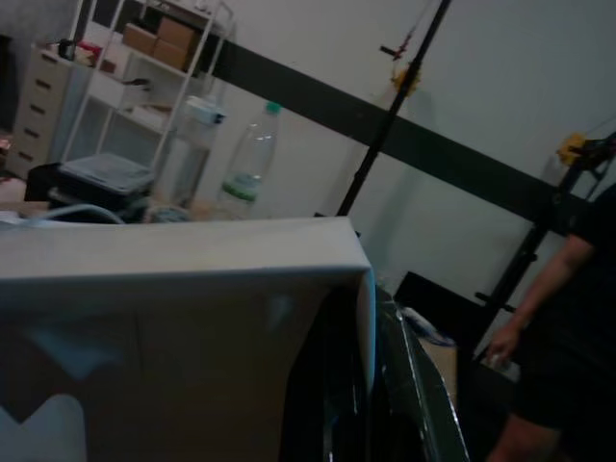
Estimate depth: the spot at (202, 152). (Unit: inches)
28.3 inches
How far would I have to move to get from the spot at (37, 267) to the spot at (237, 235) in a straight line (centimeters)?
3.5 centimeters
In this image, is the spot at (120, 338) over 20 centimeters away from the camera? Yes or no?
No
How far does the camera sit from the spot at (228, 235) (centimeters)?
8.0 centimeters
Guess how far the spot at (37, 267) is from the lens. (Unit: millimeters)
69 millimeters
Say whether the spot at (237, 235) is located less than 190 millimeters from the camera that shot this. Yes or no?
Yes
